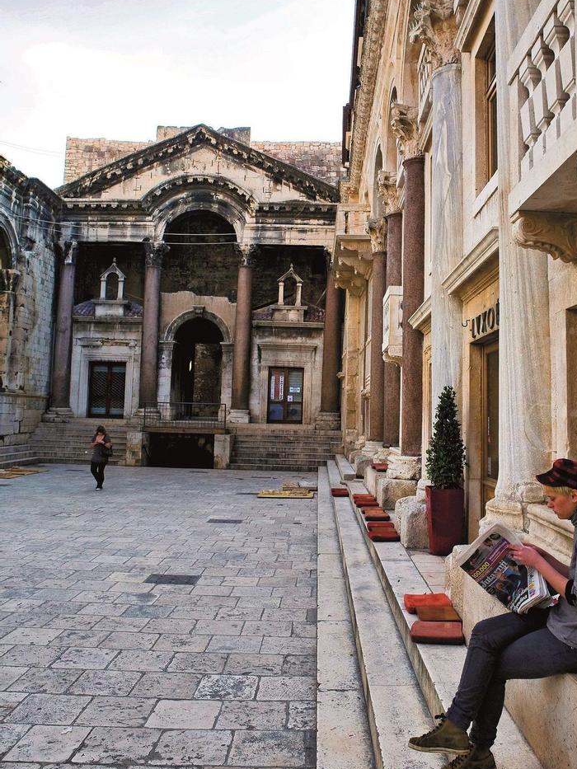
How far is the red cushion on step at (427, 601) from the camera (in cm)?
477.0
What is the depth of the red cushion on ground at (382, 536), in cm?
735.5
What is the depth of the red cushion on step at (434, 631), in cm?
417.2
